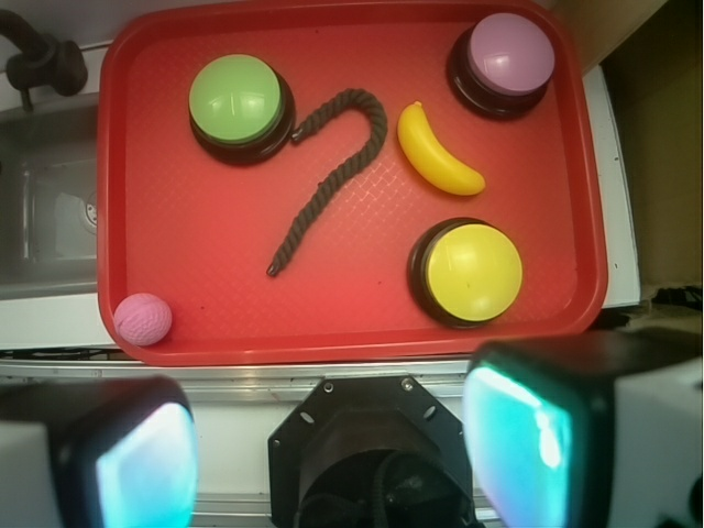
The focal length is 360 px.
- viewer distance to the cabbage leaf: Not visible.
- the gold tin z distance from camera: No gold tin visible.
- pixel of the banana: 436,151
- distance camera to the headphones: Not in this picture.
